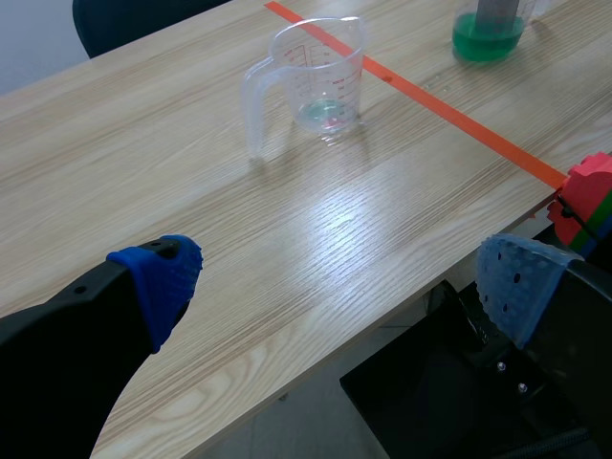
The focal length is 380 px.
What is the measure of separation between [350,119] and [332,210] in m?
0.119

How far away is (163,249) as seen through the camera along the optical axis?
9.4 cm

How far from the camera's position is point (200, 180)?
388 millimetres

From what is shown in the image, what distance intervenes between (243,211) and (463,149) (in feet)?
0.724

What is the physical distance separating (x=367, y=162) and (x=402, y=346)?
10.26 inches

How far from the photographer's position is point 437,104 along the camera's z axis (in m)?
0.407

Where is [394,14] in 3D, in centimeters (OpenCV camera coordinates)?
(12.3, -32.0, 53.5)

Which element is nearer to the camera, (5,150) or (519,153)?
(519,153)

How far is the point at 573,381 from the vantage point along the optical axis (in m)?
0.081

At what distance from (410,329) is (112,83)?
1.771ft

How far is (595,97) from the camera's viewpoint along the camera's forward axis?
0.383 meters

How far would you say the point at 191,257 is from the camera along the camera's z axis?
4.09 inches

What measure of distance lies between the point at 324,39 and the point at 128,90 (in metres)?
0.292

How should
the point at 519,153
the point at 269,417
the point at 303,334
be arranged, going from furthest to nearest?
1. the point at 269,417
2. the point at 519,153
3. the point at 303,334

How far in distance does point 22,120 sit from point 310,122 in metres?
0.403

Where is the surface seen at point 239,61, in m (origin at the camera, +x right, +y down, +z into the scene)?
(-0.096, -0.242, 0.516)

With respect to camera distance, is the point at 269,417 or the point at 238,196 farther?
the point at 269,417

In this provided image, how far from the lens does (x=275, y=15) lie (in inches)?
22.96

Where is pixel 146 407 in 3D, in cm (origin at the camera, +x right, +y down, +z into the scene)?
(-11.4, 12.0, 26.2)

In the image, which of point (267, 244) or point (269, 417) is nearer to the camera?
point (267, 244)

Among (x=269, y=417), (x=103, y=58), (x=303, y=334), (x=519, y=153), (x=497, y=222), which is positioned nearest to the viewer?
(x=303, y=334)

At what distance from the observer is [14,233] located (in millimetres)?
377

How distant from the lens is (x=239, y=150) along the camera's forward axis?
406 millimetres
